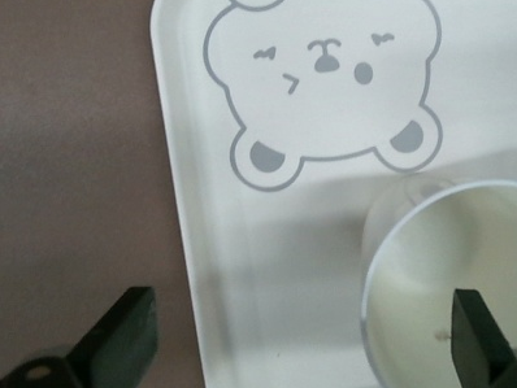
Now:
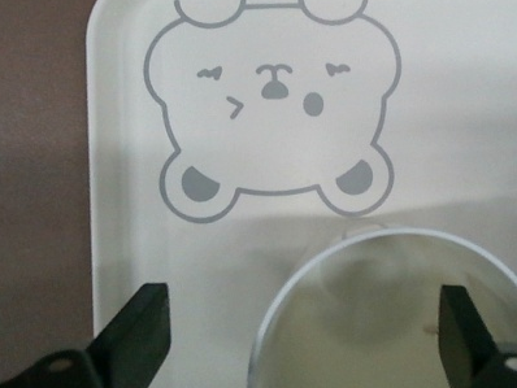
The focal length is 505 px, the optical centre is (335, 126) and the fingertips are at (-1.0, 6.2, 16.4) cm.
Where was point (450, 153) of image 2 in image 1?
[492, 106]
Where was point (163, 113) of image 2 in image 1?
[226, 95]
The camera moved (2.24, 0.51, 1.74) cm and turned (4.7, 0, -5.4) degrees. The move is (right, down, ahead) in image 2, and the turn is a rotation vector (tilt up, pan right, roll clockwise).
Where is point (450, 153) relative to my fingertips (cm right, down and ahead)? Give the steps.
Match in image 1: (492, 106)
Lens distortion: small
Without the rotation = (492, 106) rotated by (-4.7, 0, 5.4) degrees = (491, 162)
Disparity in x = 491 − 450 = 41 px
Pixels from centre = 491 − 335 = 156 px
Depth = (focal length × move right − pixels from centre × move ahead) / disparity = (505 × 2.24 − 156 × 1.74) / 41 = (1131.2 − 271.44) / 41 = 859.76 / 41 = 21.0 cm
Right of the camera = (x − centre x) × depth / focal length = (450 − 335) × 21.0 / 505 = 4.8 cm
Down from the camera = (y − centre y) × depth / focal length = (153 − 126) × 21.0 / 505 = 1.1 cm
From the fingertips = (right, down, depth) − fingertips = (4.8, 1.1, 21.0) − (-1.0, 6.2, 16.4) = (5.8, -5.1, 4.6) cm
Between the fingers? no
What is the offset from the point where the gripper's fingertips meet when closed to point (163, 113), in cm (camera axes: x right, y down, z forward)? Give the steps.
Match in image 1: (226, 95)
Lens distortion: small
Without the rotation = (226, 95) rotated by (-4.7, 0, 5.4) degrees = (228, 126)
Disparity in x = 228 − 163 = 65 px
Pixels from centre = 228 − 335 = -107 px
Depth = (focal length × move right − pixels from centre × move ahead) / disparity = (505 × 2.24 − (-107) × 1.74) / 65 = (1131.2 − (-186.18)) / 65 = 1317.38 / 65 = 20.3 cm
Right of the camera = (x − centre x) × depth / focal length = (163 − 335) × 20.3 / 505 = -6.9 cm
Down from the camera = (y − centre y) × depth / focal length = (113 − 126) × 20.3 / 505 = -0.5 cm
From the fingertips = (right, down, depth) − fingertips = (-6.9, -0.5, 20.3) − (-1.0, 6.2, 16.4) = (-5.9, -6.7, 3.9) cm
Between the fingers? no
